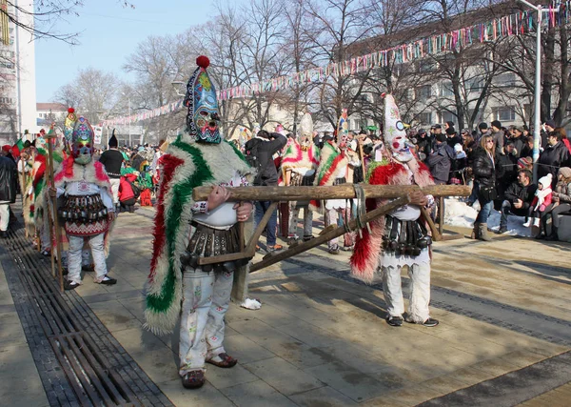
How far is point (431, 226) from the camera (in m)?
5.066
